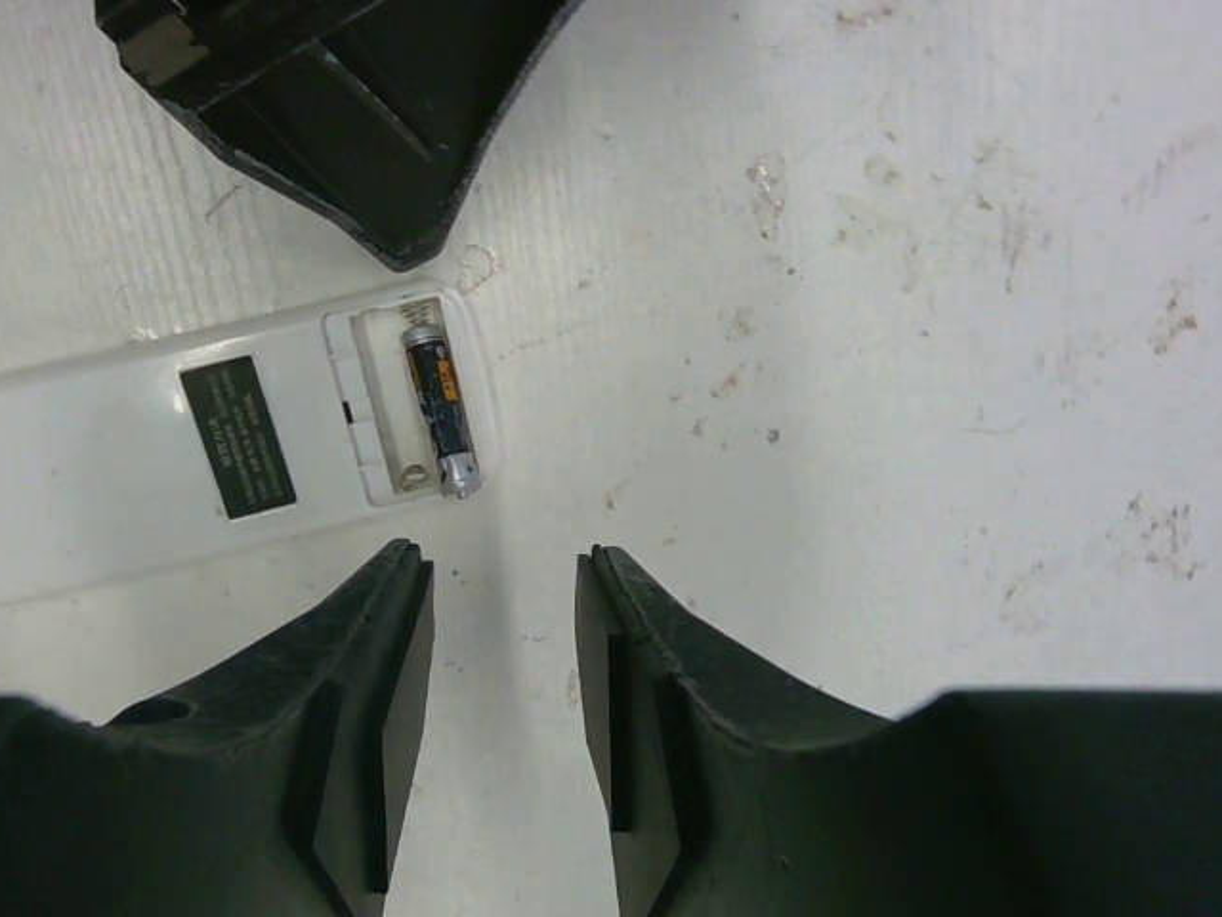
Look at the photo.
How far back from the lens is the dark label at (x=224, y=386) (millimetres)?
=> About 193 mm.
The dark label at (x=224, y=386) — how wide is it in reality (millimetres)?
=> About 17 mm.
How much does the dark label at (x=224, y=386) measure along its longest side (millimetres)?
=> About 36 mm.
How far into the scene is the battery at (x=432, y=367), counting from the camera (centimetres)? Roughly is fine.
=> About 20 cm.
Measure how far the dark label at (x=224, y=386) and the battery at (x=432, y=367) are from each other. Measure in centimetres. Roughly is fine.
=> About 5 cm.
